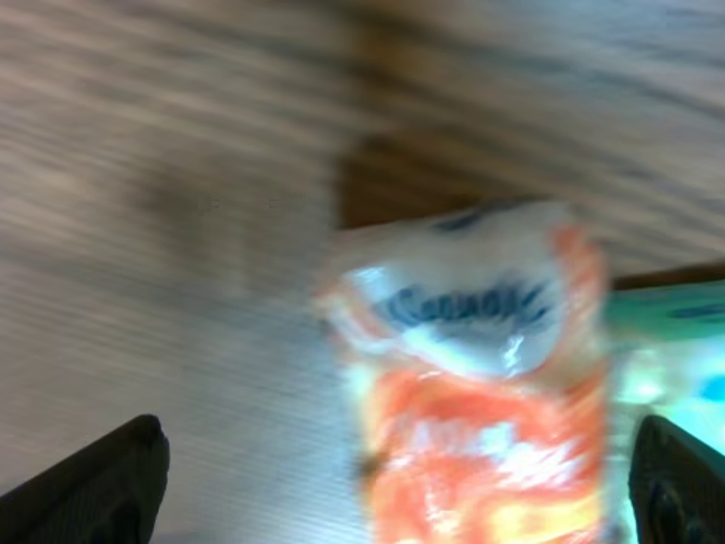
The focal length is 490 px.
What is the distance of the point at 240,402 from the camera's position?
13.3 cm

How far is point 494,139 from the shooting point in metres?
0.096

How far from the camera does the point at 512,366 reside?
0.280 feet

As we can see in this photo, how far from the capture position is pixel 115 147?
10.7cm

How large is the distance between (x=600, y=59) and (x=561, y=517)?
8.9 centimetres

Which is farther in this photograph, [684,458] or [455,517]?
[455,517]

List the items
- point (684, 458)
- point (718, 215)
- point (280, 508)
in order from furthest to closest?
point (280, 508), point (718, 215), point (684, 458)

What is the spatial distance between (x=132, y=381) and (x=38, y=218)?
0.158ft

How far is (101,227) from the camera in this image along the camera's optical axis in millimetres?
116

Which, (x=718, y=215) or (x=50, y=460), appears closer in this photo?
(x=718, y=215)

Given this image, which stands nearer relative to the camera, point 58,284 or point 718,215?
point 718,215

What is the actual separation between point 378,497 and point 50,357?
0.097 m

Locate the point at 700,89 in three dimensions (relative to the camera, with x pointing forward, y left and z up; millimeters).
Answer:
(87, -62, 33)

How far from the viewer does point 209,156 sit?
0.105m

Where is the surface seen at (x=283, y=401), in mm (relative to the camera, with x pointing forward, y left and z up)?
(131, 21, -34)

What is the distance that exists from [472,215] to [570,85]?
0.030 metres

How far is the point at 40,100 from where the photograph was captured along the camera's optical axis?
105mm

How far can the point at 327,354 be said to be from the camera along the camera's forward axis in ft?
0.402

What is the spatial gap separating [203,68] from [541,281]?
76 millimetres

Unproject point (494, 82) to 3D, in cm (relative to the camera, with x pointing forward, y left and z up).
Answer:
(9.2, -2.5, 3.6)

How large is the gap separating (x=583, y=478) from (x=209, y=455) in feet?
0.334

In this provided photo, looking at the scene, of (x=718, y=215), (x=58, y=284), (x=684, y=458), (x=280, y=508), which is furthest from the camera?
(x=280, y=508)

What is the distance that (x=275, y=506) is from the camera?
14.9cm
